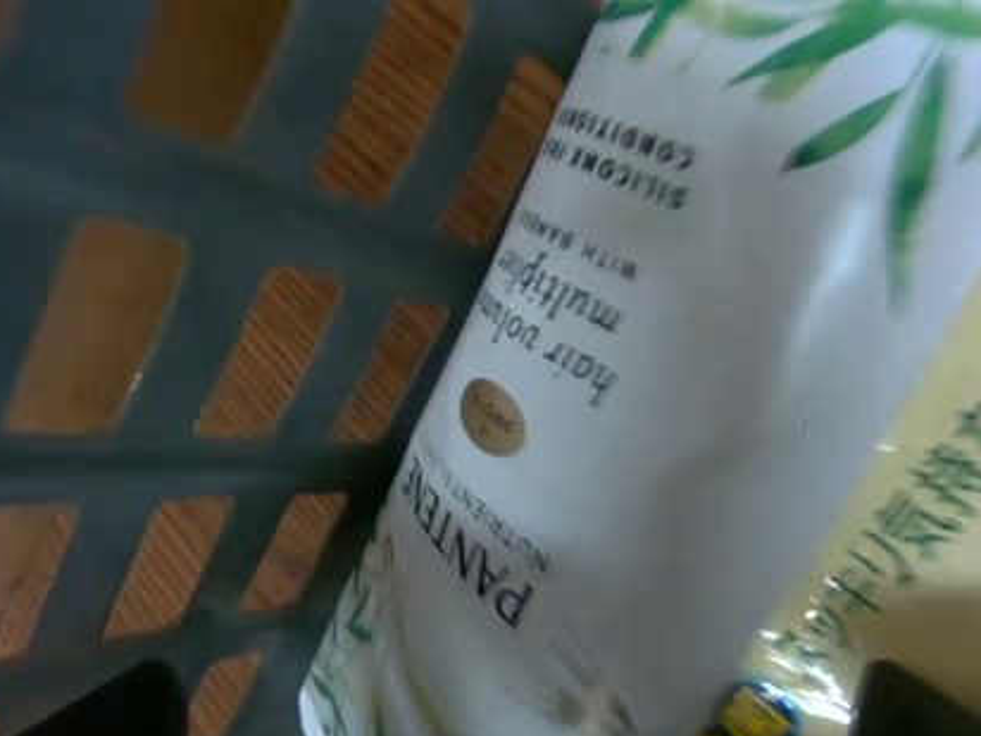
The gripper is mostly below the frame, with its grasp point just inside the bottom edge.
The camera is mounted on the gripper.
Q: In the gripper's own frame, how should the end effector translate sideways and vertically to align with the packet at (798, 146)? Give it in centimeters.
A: The gripper should go 2.8 cm right and 6.4 cm up.
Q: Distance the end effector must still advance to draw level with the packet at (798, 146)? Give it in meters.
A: 0.006 m.
